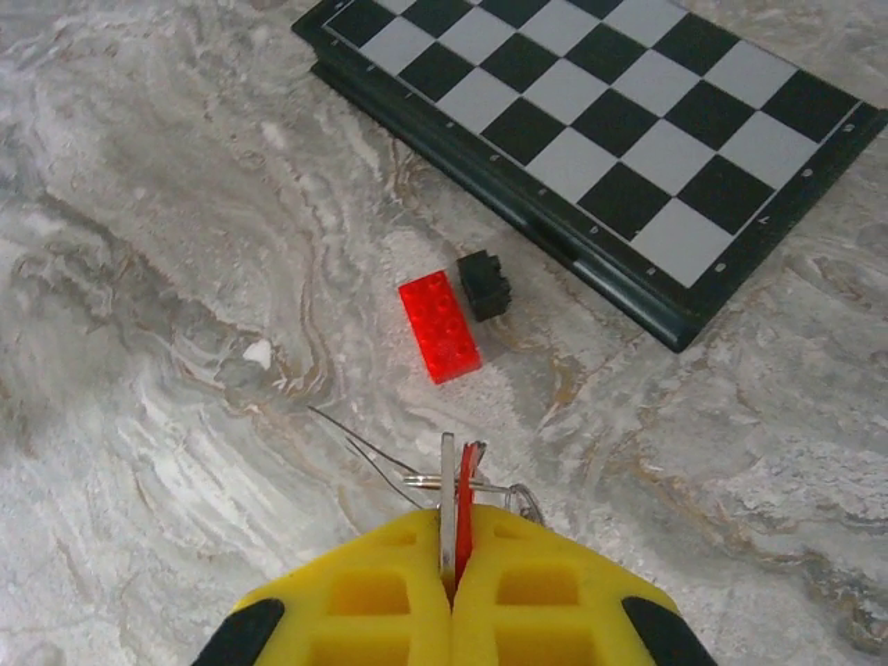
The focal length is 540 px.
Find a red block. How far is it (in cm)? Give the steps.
Position in the image: (448, 350)
Endpoints: (420, 279), (459, 376)
Size in the image = sqrt((459 - 420)^2 + (376 - 279)^2) = 105 px
Actual size ≈ 6.4 cm
Distance from the camera = focal length * actual size / size in the image = 540 * 6.4 / 105 = 32.9 cm
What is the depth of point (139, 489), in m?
0.339
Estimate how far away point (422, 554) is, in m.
0.076
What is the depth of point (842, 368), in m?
0.304
